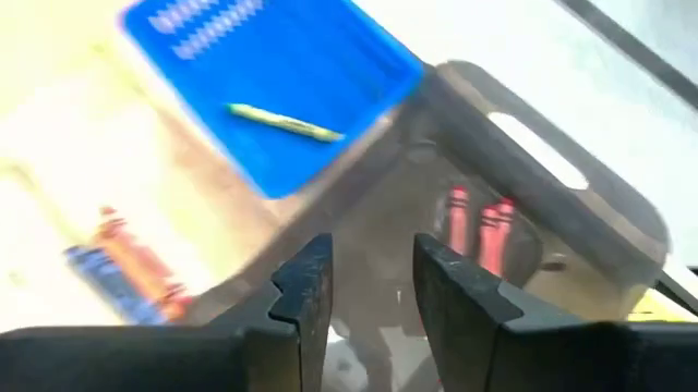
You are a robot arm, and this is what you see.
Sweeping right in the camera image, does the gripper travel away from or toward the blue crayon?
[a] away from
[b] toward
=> a
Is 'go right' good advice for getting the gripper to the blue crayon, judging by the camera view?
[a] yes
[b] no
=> b
